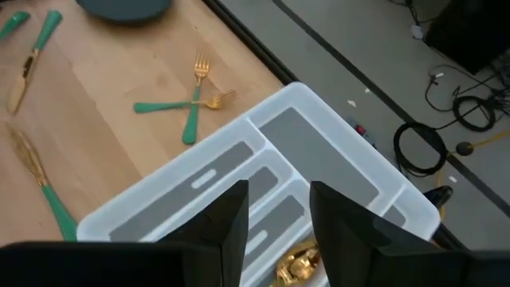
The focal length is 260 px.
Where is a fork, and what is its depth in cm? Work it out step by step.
Location: (221, 99)
Endpoints: (134, 111), (236, 98)
Size in the image = sqrt((236 - 134)^2 + (111 - 98)^2) = 103 px
Physical size ≈ 17.3 cm
Distance = focal length * physical size / size in the image = 260 * 17.3 / 103 = 43.7 cm
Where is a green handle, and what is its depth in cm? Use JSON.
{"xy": [66, 222], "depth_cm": 33.6}
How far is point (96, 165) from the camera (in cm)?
37.7
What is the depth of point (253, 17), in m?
1.871
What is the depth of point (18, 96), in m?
0.405
